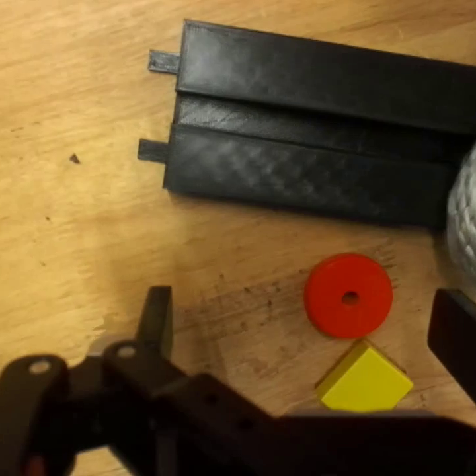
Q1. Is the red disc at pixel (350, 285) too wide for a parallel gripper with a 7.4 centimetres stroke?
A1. Nope.

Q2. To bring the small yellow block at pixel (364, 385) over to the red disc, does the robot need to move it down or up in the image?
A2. Up.

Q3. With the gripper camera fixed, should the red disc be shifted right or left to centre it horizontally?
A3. Left.

